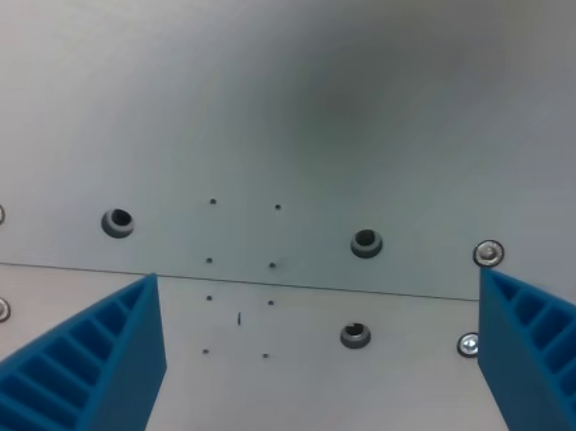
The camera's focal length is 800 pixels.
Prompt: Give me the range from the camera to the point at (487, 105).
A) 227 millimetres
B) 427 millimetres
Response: B

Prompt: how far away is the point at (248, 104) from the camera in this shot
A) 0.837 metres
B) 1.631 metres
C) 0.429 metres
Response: C

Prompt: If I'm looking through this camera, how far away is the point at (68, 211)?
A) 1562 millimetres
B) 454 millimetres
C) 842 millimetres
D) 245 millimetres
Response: B

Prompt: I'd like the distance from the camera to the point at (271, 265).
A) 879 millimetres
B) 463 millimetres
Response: B

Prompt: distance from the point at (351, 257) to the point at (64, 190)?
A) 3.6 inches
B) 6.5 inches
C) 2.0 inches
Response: B

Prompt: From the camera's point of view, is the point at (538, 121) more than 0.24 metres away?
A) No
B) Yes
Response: B

